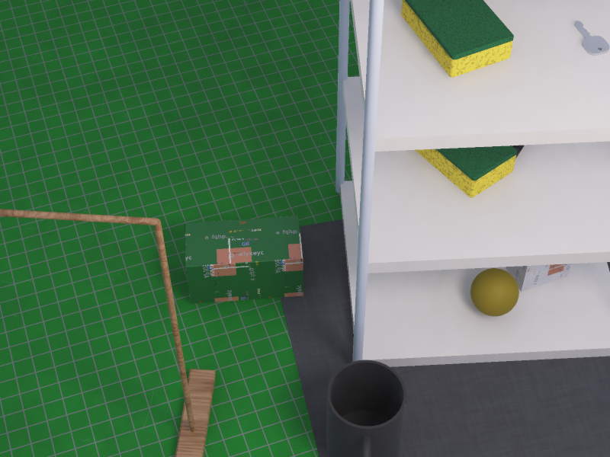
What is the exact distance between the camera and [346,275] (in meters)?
1.409

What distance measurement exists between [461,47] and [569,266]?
1.372 feet

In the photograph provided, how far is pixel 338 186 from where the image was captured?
1.484 meters

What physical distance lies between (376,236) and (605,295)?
13.59 inches

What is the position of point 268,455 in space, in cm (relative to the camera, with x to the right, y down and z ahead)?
(-4.1, 25.2, 125.6)

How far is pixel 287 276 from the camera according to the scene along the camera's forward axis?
135.6cm

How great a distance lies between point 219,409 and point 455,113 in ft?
1.529

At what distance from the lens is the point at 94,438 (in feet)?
4.172

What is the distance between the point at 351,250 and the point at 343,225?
0.053 metres

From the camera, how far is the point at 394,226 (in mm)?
1196

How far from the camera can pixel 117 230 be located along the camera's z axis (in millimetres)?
1460

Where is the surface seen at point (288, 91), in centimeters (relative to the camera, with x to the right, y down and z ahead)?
(-2.3, -19.7, 161.8)

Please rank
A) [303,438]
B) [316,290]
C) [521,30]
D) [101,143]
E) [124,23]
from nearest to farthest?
[521,30] → [303,438] → [316,290] → [101,143] → [124,23]

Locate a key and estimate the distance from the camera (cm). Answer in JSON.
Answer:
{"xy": [592, 42], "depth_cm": 109.4}

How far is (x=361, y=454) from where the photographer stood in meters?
1.199

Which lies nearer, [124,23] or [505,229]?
[505,229]

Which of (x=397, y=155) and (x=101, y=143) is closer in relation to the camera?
(x=397, y=155)

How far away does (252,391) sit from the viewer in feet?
4.293
